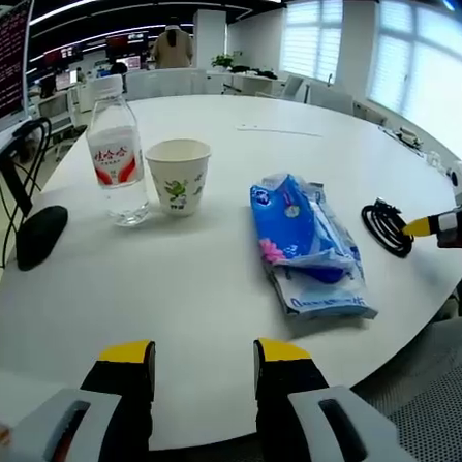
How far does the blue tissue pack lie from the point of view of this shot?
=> 0.200m, roughly.
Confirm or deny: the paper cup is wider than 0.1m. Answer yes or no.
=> no
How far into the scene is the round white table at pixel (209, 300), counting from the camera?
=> Somewhere near 0.195m.
